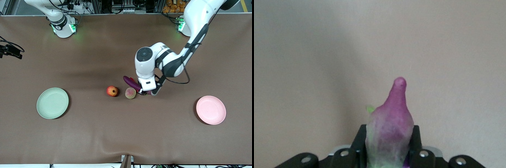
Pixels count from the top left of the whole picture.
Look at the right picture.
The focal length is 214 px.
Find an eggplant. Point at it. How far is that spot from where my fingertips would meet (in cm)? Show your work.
Where the fingertips would meet: pixel (389, 145), depth ~ 16.4 cm
Eggplant: pixel (390, 139), depth ~ 12.8 cm
Ahead = object depth - fingertip depth = 12.8 - 16.4 = -3.6 cm
Right of the fingertips ~ 0.3 cm
Down from the fingertips ~ -1.8 cm
Total distance = sqrt(ahead**2 + right**2 + down**2) = sqrt((-3.6)**2 + 0.3**2 + (-1.8)**2) = 4.0 cm
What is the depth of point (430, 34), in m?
0.32
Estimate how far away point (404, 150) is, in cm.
13.1
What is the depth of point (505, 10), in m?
0.33
